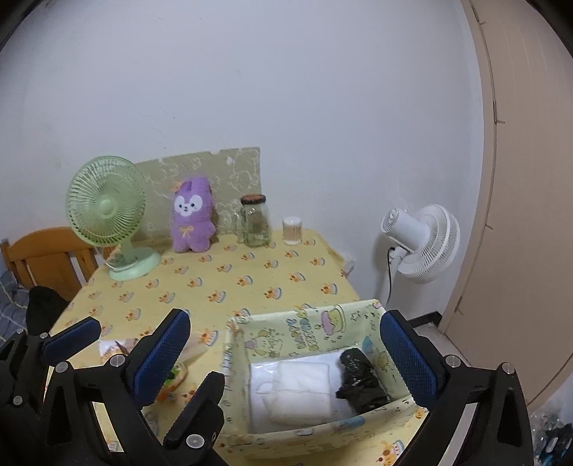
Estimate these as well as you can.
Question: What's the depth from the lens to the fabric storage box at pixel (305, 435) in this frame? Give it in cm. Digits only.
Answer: 12.3

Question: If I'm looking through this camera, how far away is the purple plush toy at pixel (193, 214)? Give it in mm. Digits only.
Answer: 613

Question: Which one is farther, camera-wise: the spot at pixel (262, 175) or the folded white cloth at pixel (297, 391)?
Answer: spot at pixel (262, 175)

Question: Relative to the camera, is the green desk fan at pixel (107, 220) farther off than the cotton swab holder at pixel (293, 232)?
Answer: No.

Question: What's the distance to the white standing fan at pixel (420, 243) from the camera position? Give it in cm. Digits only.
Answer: 66.5

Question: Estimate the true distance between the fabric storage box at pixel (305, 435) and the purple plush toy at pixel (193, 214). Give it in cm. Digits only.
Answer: 59.9

